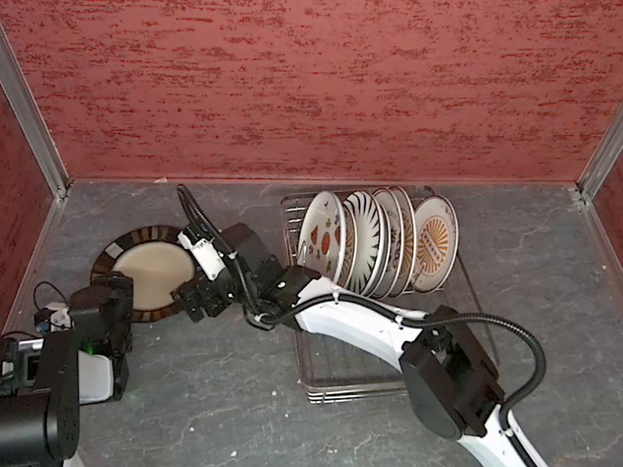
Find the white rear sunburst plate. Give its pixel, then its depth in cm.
(437, 234), 101.1 cm
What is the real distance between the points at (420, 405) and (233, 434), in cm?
37.7
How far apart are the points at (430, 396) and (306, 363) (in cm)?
38.1
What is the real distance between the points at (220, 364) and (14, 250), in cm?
49.2
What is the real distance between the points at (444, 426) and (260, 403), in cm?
39.5
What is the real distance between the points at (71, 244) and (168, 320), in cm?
29.5
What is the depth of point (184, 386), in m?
0.937
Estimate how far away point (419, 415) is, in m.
0.645
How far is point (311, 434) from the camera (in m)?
0.885
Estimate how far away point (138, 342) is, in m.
0.991
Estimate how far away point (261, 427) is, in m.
0.891
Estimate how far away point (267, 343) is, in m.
0.994
